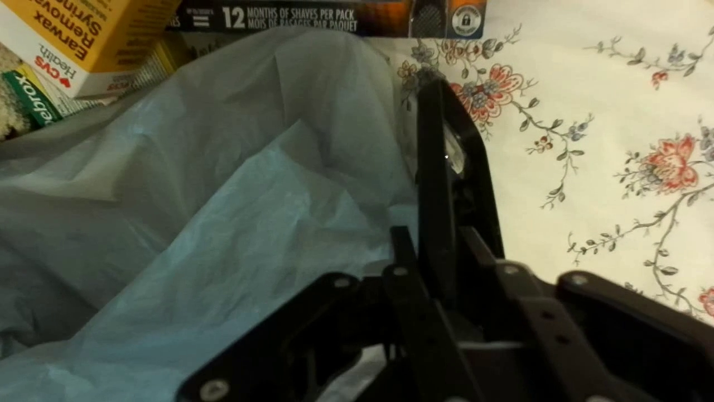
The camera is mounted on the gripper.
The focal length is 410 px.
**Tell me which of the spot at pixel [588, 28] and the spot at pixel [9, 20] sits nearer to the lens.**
spot at pixel [9, 20]

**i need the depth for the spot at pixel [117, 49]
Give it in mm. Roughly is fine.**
190

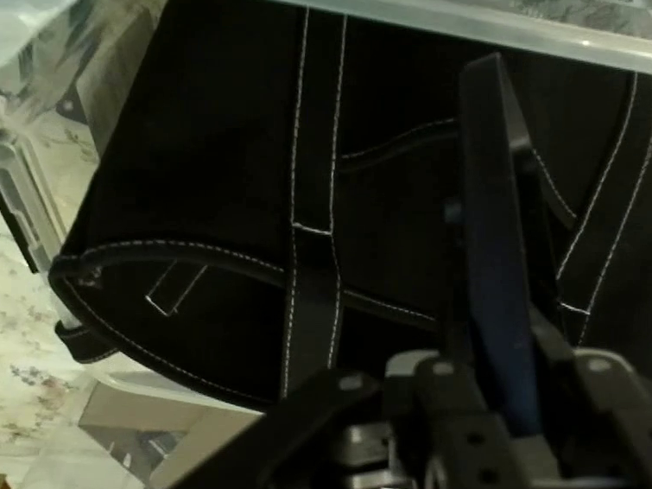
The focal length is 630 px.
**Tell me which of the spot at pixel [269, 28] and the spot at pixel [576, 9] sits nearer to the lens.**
spot at pixel [576, 9]

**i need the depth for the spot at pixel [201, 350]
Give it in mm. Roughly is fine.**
466

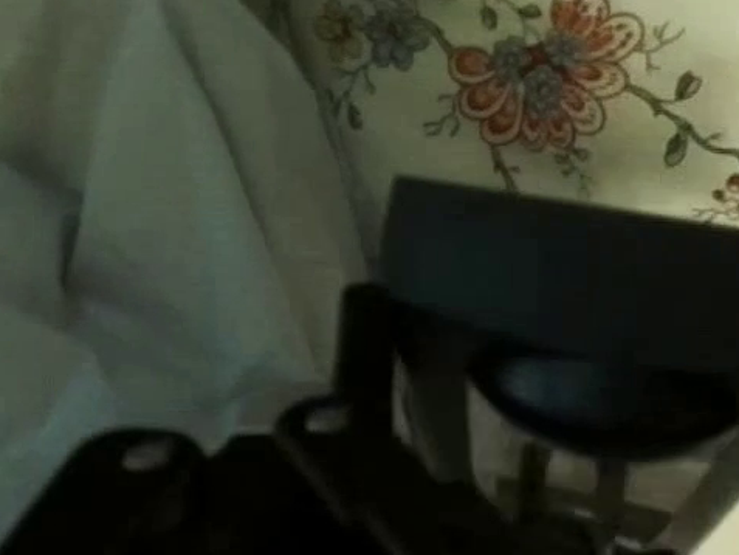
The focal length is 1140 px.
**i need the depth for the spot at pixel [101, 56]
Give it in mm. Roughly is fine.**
210

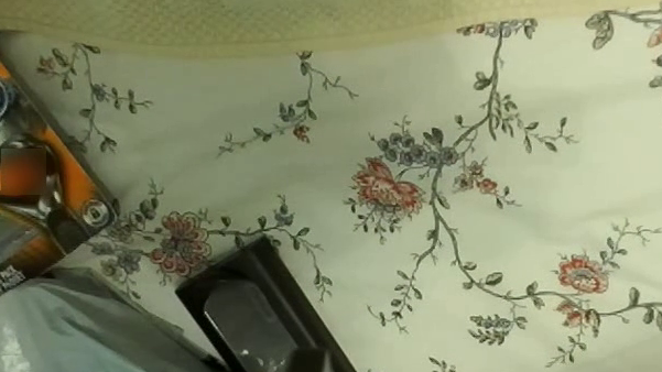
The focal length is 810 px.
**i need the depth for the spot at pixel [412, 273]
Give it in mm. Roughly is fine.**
427

